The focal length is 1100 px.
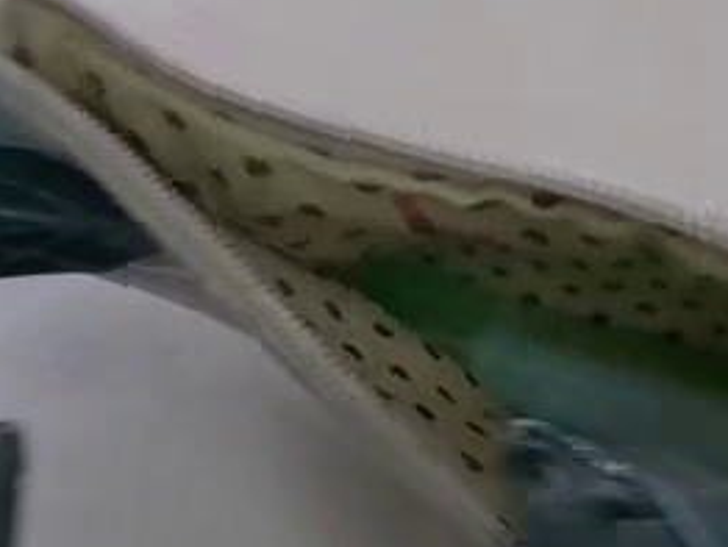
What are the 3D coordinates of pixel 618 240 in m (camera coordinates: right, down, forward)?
(0.035, -0.004, 0.162)

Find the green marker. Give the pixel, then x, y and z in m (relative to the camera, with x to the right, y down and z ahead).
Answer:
[587,359], at (0.034, 0.014, 0.179)

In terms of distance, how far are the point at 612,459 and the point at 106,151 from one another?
0.283 ft

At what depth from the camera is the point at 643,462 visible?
0.291 ft

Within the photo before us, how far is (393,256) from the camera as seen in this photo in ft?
0.575

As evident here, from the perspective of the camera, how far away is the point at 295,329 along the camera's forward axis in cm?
15.4

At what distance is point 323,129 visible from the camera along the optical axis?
0.161 m

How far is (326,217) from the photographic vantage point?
0.168 m

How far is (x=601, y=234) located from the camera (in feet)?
0.533

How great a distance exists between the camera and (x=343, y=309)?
174 millimetres

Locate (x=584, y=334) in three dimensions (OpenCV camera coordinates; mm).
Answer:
(33, 10, 179)

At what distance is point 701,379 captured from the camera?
0.176 metres
